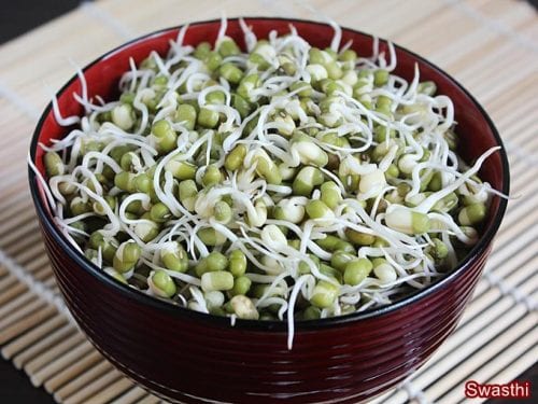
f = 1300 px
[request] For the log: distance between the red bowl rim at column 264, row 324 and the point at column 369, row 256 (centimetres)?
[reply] 4.2 cm.
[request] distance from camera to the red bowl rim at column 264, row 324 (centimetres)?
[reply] 31.9 cm.
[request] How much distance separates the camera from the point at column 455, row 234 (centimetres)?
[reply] 35.5 cm.
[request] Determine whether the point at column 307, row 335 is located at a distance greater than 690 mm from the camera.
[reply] No.
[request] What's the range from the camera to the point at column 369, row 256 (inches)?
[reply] 13.6 in.
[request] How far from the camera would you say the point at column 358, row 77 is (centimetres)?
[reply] 40.1 cm.
